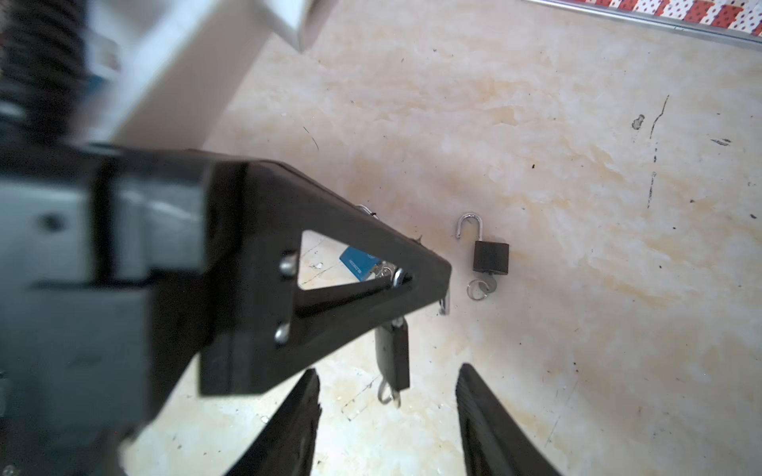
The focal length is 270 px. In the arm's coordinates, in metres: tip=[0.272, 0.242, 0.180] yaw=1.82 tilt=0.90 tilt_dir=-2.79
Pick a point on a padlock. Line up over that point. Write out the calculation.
Padlock: pixel (490, 253)
Spot straight below the gripper: (390, 380)
Gap right in the image ≈ 0.086 m
Gap up in the image ≈ 0.098 m
Image right, in the arm's axes = (cos(yaw), sin(yaw)) = (cos(1.82), sin(1.82)) = (-0.247, 0.969)
Image up, in the arm's axes = (-sin(yaw), cos(yaw)) = (-0.969, -0.247)
Move = gap right · image right + gap up · image up = 0.086 · (-0.247, 0.969) + 0.098 · (-0.969, -0.247) = (-0.116, 0.059) m
Goal = tip + move = (0.272, 0.242) + (-0.116, 0.059) = (0.156, 0.301) m
Length of the move = √((-0.116)² + 0.059²) = 0.130 m
Lined up before the move (within 0.02 m)? 0.130 ≥ 0.02, so no
